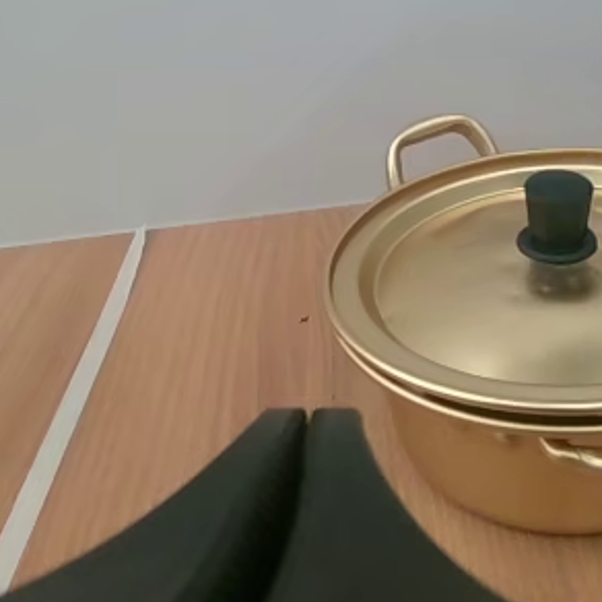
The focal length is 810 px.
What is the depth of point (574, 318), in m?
0.254
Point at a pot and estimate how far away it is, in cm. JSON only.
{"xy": [572, 318], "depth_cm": 25.4}
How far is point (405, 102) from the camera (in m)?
0.472
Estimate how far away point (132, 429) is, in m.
0.345
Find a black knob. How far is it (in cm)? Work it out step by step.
Pixel: (557, 236)
Edge pixels: (557, 170), (557, 264)
Size in pixels = 264 − 170 = 94 px
Real size ≈ 3.3 cm
Distance from the camera = focal length × real size ÷ size in pixels = 810 × 3.3 ÷ 94 = 28.4 cm
